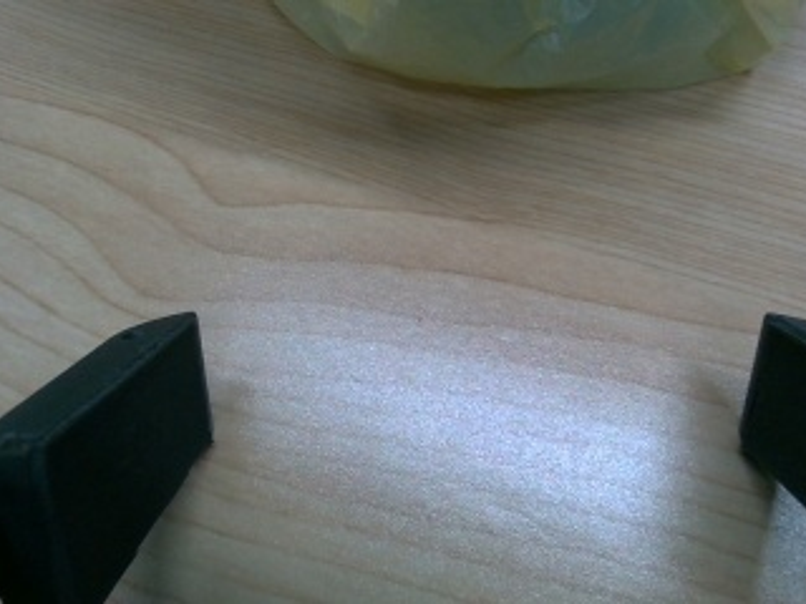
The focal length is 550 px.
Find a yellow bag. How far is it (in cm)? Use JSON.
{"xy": [535, 31], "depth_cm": 11.0}
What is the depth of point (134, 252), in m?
0.114
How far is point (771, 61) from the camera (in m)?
0.138
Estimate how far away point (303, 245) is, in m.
0.115
